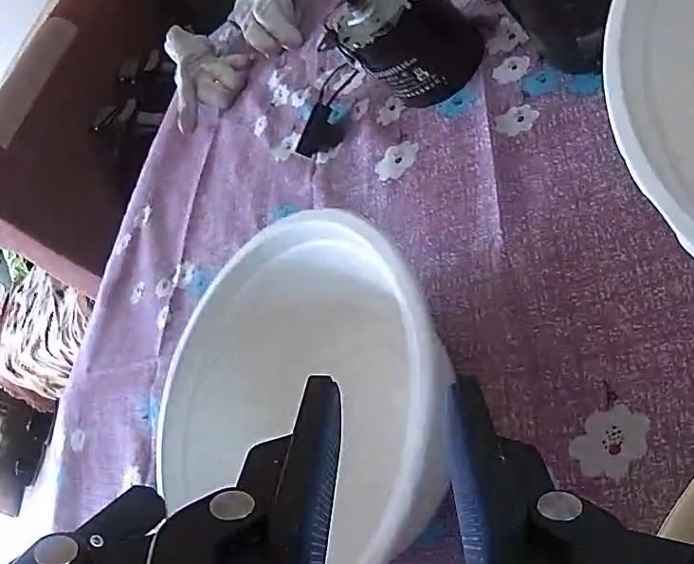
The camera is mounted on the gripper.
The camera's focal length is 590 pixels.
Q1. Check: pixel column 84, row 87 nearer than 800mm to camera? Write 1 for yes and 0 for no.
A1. 0

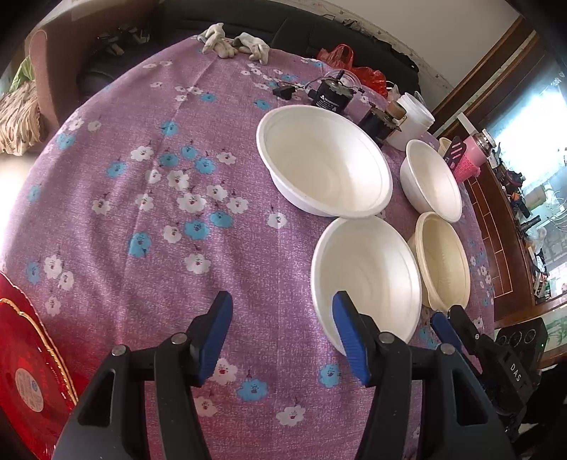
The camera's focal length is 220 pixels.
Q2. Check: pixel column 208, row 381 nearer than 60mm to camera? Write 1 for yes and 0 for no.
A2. 0

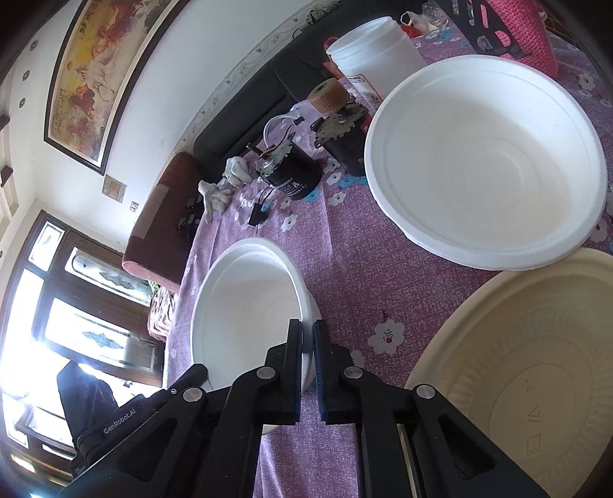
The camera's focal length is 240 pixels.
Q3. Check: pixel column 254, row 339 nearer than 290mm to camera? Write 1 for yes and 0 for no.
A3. 1

